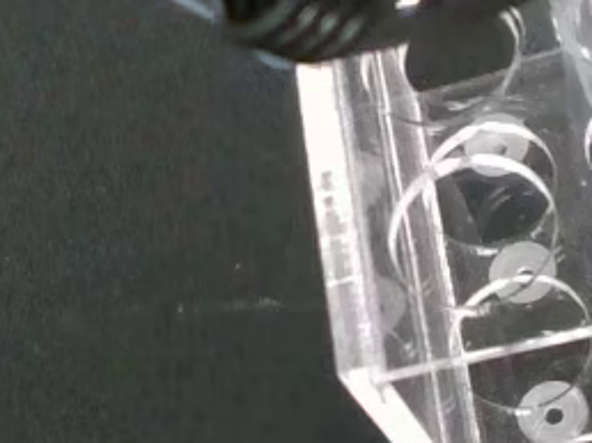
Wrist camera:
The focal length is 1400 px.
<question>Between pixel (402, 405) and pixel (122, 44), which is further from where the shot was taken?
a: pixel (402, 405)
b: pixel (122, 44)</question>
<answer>b</answer>
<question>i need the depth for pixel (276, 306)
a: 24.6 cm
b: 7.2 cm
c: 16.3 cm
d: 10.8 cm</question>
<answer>a</answer>
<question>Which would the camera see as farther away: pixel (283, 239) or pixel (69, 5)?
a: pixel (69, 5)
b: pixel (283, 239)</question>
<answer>a</answer>
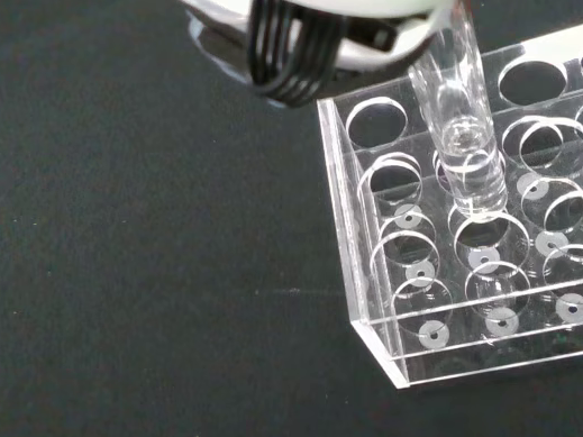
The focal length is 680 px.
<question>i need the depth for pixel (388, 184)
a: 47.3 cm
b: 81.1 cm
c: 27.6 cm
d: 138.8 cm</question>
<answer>c</answer>
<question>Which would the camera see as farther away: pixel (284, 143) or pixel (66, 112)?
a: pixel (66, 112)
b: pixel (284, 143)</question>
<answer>a</answer>
